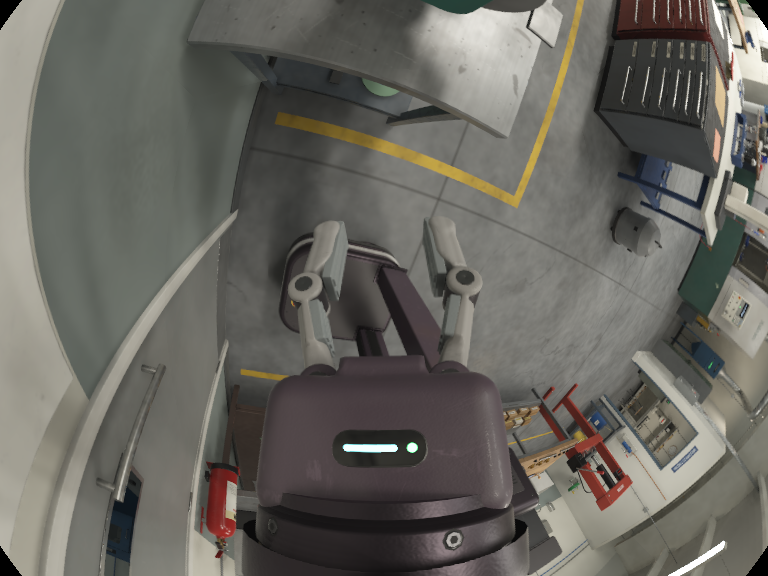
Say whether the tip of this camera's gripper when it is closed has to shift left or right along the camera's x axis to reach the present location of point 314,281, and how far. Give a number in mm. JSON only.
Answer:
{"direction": "left", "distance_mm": 25}

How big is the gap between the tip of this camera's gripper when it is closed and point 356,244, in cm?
124.7

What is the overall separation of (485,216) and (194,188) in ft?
4.794

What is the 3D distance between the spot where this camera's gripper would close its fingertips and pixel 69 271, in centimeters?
43.1

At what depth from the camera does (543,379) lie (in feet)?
9.028

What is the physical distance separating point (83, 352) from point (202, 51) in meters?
0.618

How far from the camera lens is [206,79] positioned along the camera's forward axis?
0.434m

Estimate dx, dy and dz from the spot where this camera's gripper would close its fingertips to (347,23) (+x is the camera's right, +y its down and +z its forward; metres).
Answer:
(-0.062, -0.431, 0.200)

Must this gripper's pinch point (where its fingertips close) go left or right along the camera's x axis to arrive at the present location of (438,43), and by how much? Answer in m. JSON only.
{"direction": "right", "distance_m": 0.099}

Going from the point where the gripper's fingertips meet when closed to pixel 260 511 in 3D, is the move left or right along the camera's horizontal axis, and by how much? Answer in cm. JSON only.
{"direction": "left", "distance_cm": 2.6}

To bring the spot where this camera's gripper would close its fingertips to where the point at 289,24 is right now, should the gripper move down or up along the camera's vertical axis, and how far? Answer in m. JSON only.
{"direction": "up", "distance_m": 0.423}

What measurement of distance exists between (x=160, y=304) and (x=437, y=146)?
134.1 centimetres

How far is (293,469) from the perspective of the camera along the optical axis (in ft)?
0.153

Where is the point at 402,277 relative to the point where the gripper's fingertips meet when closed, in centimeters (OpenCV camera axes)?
(8.0, -2.7, 108.5)

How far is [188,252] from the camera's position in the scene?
70.1 cm

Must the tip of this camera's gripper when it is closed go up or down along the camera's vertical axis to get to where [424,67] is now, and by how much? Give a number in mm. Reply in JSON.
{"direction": "up", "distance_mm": 377}

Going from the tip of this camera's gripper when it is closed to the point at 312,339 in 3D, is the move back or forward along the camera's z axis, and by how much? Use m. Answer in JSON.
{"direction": "back", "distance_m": 0.036}

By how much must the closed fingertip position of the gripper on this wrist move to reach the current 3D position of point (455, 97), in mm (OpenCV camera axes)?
(133, -338, 307)

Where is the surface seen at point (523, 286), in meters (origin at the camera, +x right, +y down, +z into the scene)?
(1.037, -0.011, 1.897)

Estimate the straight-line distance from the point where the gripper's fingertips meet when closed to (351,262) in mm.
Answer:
1097
